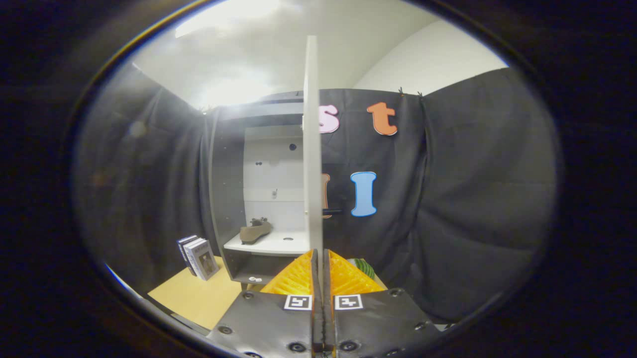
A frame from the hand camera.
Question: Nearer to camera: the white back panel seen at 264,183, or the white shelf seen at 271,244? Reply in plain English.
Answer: The white shelf is closer.

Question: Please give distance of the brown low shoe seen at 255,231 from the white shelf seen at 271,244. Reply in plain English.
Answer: They're about 95 millimeters apart.

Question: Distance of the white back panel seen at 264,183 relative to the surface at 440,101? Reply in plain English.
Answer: roughly 1273 millimeters

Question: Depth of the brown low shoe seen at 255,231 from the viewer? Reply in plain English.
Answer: Roughly 602 millimeters.

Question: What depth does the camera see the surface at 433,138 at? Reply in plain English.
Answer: Around 868 millimeters.

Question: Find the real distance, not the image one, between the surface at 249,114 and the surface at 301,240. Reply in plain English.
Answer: roughly 626 millimeters

